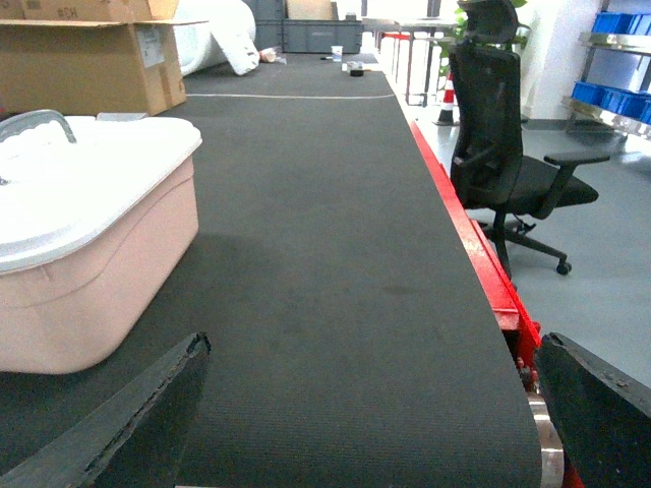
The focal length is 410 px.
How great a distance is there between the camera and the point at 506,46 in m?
1.362

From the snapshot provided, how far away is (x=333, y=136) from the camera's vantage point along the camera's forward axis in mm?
1032

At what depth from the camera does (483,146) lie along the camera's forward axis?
170.9 centimetres

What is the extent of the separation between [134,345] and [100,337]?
2.00 inches

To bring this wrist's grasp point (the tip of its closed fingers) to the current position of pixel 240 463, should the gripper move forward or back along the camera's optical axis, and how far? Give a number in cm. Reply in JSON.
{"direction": "forward", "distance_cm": 21.3}

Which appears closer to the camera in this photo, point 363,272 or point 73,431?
point 73,431

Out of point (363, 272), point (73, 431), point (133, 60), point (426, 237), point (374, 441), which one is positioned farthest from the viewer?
point (133, 60)

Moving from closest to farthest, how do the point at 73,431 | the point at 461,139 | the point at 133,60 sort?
the point at 73,431 → the point at 133,60 → the point at 461,139

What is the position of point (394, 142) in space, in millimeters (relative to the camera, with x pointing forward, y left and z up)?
(993, -151, 269)

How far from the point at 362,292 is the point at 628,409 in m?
0.405

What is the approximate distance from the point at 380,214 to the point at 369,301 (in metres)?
0.232

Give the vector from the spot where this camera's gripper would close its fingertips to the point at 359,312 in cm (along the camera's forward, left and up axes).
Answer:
(34.3, -2.1, -4.2)

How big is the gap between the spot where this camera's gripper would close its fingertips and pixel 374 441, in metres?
0.258

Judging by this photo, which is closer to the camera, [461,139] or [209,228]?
[209,228]

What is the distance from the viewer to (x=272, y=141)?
0.996m

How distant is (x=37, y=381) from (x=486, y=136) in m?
1.673

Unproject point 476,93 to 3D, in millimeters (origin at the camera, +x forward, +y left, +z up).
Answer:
(1582, -564, 626)

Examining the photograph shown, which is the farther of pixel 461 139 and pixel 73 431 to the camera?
pixel 461 139

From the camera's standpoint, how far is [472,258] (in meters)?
0.545

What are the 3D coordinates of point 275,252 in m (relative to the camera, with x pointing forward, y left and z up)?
(0.551, 0.077, 0.000)

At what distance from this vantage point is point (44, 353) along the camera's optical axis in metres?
0.331

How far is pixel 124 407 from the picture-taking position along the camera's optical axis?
0.244ft

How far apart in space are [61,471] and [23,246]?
26.6 centimetres

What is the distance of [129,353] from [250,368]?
12.1 centimetres

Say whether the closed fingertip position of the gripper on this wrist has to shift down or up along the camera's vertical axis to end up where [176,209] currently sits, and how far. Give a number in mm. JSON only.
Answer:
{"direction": "up", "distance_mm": 73}

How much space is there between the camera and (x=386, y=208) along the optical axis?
0.674 metres

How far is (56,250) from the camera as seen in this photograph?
0.276m
